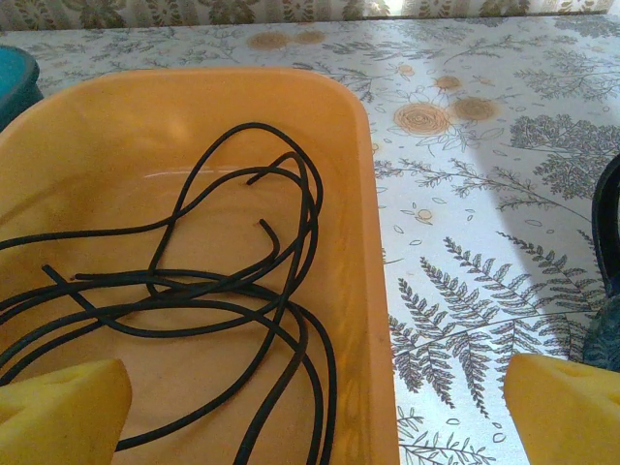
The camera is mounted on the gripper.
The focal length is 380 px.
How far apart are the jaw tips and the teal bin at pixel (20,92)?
around 0.224 m

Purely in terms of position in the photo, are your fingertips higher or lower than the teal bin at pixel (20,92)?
lower

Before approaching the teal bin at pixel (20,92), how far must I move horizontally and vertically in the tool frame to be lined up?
0.159 m left; 0.055 m up

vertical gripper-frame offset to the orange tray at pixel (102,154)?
0.022 m up

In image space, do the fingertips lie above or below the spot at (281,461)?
above

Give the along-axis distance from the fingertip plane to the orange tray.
around 0.143 m

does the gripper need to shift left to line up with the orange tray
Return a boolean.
true

